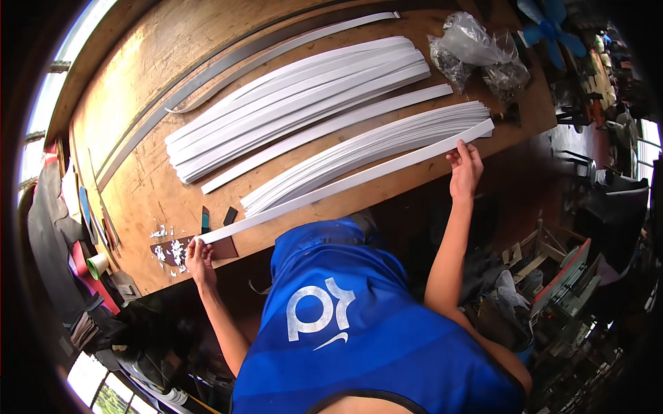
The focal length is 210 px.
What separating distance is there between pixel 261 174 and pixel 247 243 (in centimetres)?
21.1

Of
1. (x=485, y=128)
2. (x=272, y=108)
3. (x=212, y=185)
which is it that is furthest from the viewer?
(x=212, y=185)

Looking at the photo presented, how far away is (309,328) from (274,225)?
37.1 centimetres

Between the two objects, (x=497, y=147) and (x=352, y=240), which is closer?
(x=352, y=240)

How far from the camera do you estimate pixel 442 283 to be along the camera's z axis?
363 millimetres

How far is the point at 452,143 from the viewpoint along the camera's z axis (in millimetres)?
397

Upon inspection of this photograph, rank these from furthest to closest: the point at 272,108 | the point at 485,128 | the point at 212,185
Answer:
the point at 212,185, the point at 272,108, the point at 485,128

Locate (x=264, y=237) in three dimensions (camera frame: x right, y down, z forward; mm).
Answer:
(-228, 87, 583)

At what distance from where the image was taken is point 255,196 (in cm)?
53.8

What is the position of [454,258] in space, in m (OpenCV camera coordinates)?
(0.218, 0.101, 0.369)

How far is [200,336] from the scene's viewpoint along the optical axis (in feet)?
4.655

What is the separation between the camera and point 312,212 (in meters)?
0.575

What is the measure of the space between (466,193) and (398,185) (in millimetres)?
218

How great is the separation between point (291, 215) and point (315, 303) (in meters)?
0.326

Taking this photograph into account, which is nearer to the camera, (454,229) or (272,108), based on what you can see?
(454,229)

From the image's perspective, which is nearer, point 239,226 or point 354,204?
point 239,226

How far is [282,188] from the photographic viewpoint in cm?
53.0

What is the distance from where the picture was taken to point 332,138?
52.6cm

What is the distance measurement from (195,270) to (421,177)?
640 mm

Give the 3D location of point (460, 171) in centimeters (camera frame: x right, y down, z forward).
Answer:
(23.6, -7.3, 37.9)

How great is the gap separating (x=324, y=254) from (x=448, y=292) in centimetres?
24.6

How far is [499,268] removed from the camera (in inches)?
50.56

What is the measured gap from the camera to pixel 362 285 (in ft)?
0.975
